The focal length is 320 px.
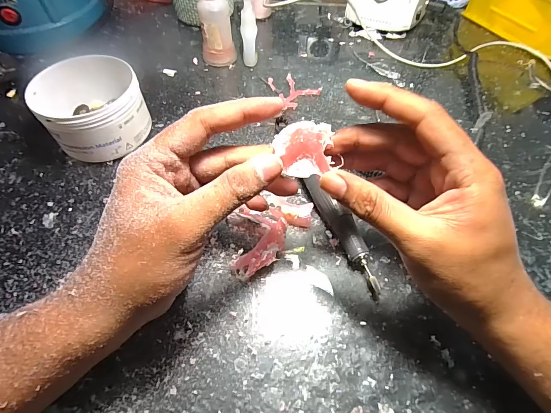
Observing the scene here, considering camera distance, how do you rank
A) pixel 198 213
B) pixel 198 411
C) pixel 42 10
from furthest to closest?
pixel 42 10 → pixel 198 411 → pixel 198 213

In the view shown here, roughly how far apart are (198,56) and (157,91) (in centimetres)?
8.8

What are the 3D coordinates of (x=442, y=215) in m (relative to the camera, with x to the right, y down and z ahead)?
(0.091, 0.005, 0.175)

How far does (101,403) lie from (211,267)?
0.108 meters

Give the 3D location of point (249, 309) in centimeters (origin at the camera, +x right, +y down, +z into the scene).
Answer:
(-1.9, 7.6, 24.7)

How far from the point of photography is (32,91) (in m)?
0.297

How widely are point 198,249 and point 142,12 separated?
484 mm

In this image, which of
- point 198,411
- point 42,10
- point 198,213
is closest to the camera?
point 198,213

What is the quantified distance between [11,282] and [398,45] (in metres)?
0.510

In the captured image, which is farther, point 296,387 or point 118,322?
point 296,387

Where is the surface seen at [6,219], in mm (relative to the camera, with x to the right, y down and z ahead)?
(-233, 11, 290)

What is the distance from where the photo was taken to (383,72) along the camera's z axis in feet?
1.328

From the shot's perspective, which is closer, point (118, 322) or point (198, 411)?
point (118, 322)

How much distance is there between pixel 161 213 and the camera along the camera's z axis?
0.560ft

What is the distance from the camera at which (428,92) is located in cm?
39.1

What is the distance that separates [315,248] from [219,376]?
117mm

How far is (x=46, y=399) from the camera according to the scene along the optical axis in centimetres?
18.4

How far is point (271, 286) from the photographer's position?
0.848 ft

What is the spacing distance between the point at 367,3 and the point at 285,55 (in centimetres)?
14.0

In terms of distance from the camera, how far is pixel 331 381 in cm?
22.2

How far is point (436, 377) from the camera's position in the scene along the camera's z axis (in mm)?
223

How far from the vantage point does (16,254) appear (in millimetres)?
271
